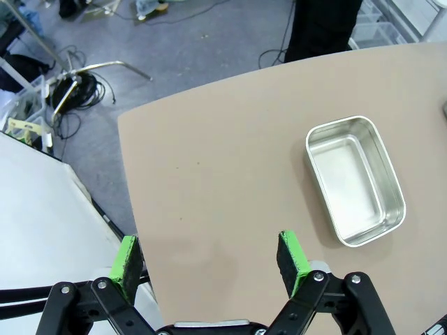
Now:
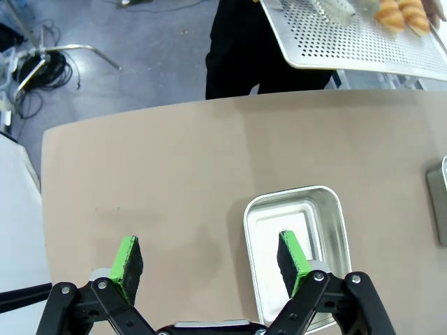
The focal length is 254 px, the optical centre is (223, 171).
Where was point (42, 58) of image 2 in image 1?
[74, 80]
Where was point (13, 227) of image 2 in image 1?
[71, 235]
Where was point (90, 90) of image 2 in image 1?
[126, 103]
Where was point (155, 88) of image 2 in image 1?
hidden
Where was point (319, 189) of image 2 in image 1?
[358, 120]
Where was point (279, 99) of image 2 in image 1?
[310, 62]
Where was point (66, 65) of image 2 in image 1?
[98, 83]
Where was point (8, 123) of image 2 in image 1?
[50, 145]
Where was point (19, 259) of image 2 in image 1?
[81, 263]
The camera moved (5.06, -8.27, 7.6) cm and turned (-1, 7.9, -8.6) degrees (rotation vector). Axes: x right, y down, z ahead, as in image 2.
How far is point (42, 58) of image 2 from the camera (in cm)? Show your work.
Same point in image 1: (74, 80)
Lens distortion: too large to triangulate
Depth: about 122.5 cm
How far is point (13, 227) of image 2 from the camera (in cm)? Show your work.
Same point in image 1: (71, 235)
Lens distortion: too large to triangulate
Depth: about 77.2 cm
